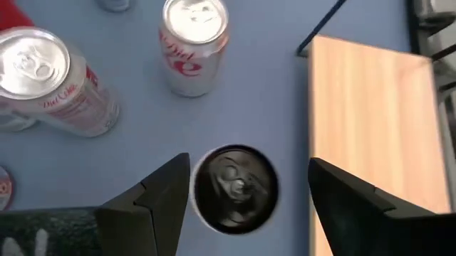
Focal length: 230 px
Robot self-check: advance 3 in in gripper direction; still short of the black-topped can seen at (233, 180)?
no
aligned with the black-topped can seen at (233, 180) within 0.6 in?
no
